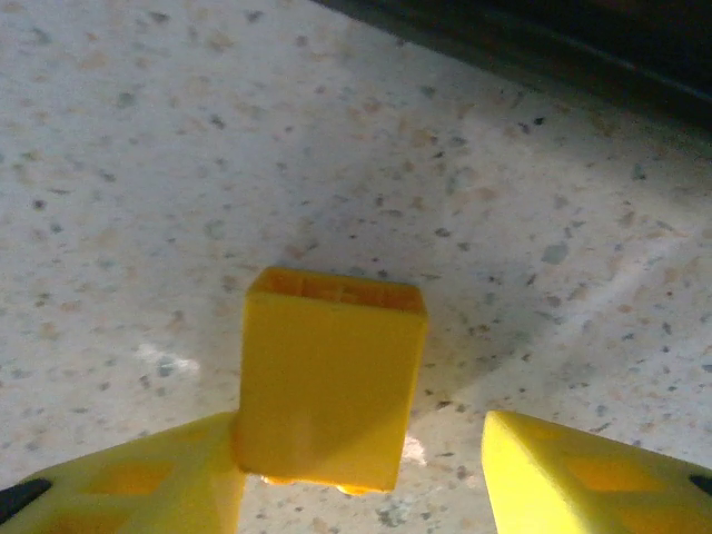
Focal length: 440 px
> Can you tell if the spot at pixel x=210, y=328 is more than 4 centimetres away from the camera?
Yes
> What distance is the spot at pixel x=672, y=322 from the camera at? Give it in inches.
3
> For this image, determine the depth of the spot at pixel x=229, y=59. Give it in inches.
3
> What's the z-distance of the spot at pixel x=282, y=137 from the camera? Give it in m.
0.08
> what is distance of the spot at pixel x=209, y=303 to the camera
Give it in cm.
9
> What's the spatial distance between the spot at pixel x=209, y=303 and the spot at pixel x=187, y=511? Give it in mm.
40
